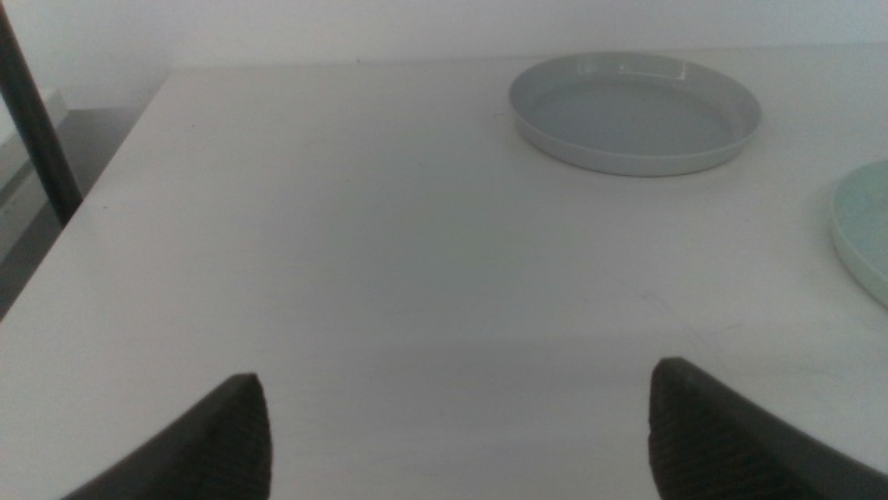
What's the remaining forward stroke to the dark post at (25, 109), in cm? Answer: 27
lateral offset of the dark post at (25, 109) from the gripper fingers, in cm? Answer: 25 left
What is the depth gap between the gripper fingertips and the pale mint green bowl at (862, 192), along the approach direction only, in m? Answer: 0.29
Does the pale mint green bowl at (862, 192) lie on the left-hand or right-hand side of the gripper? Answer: right
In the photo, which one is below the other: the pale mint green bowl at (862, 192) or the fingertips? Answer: the fingertips
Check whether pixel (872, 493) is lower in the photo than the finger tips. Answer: yes
